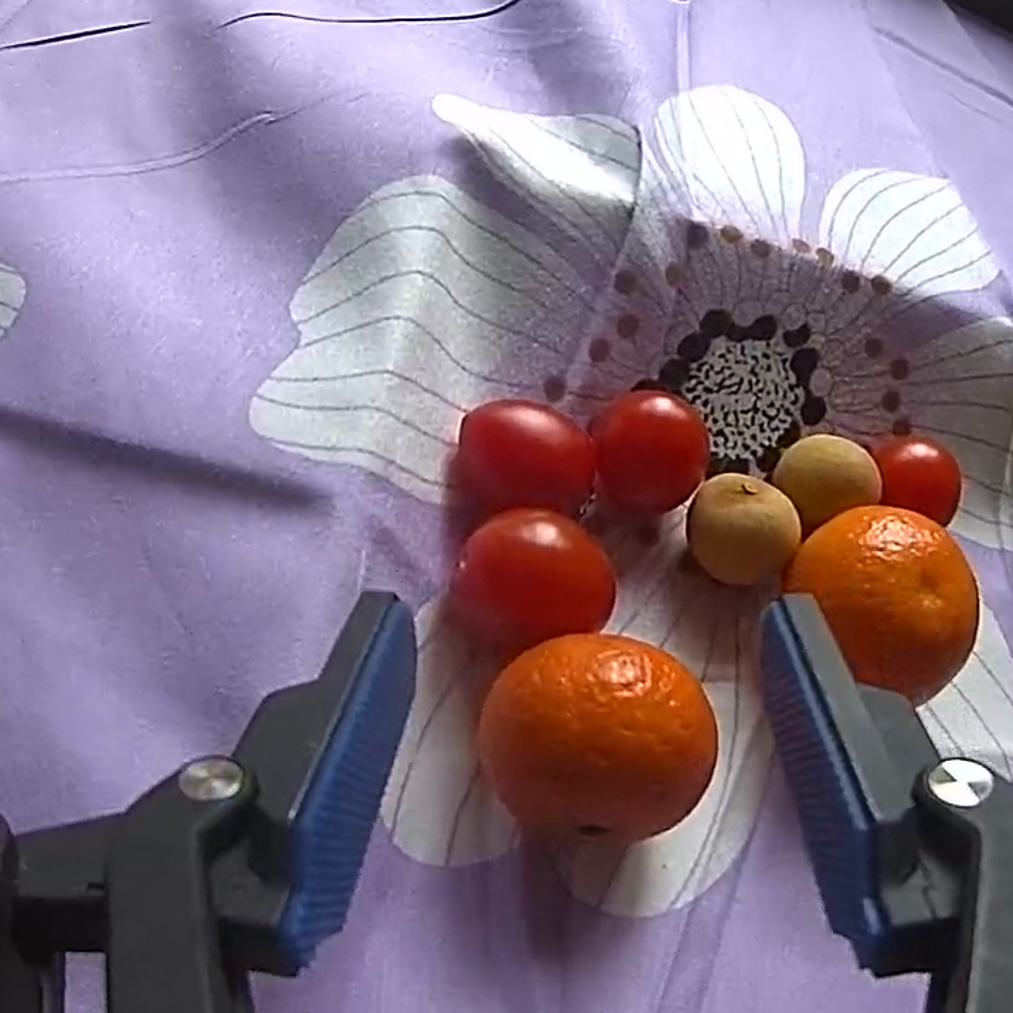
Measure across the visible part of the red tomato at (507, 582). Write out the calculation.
Physical size ≈ 3.1 cm
Endpoints: (451, 597), (606, 557)
Size in pixels = √((606 - 451)² + (597 - 557)²) = 160 px
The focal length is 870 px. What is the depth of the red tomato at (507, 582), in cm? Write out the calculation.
Depth = focal length × physical size / size in pixels = 870 × 3.1 / 160 = 16.9 cm
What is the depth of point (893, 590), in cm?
16.6
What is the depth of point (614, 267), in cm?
21.4
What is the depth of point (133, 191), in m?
0.203
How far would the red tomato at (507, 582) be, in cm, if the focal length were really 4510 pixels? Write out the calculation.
Depth = focal length × physical size / size in pixels = 4510 × 3.1 / 160 = 87.4 cm
